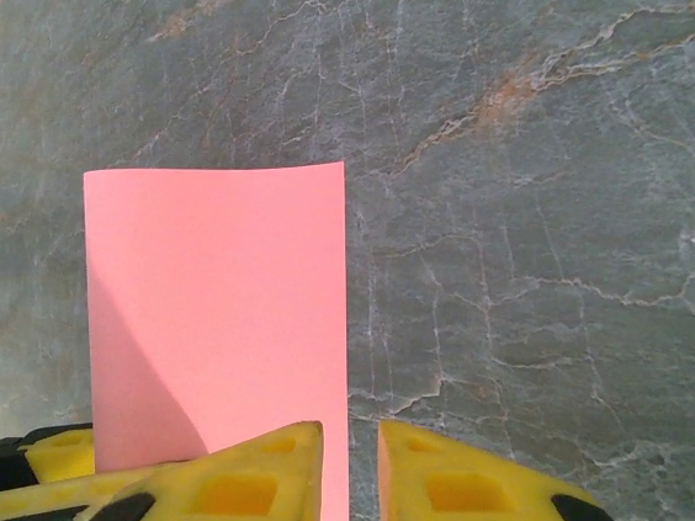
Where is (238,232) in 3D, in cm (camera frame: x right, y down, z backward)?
(-3.6, -0.9, -16.0)

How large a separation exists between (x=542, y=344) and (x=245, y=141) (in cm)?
12.6

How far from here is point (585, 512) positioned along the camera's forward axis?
6.0cm

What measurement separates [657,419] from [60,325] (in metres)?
0.29

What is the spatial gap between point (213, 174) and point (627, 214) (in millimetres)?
122

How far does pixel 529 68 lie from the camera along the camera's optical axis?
11.5cm

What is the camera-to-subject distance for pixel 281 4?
17.1 centimetres

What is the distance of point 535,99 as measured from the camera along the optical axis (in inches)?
4.47

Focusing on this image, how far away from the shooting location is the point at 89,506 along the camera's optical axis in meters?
0.13

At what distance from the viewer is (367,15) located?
14.6 cm

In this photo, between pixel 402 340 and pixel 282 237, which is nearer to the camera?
pixel 402 340

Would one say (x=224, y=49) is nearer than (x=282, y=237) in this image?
No

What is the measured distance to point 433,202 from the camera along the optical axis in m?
0.13

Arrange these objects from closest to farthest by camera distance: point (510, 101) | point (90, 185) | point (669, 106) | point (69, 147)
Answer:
point (669, 106)
point (510, 101)
point (90, 185)
point (69, 147)

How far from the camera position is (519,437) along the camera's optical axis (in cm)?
11.2

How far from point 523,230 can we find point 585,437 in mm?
48

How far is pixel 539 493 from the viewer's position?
0.06 m

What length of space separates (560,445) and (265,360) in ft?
0.29

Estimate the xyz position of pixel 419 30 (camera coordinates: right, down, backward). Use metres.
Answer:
(0.020, -0.065, -0.135)

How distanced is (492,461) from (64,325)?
275 mm

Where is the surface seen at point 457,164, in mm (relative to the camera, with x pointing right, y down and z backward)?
(29, -25, -126)

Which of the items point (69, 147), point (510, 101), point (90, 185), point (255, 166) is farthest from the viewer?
point (69, 147)

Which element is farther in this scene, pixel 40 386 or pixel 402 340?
pixel 40 386
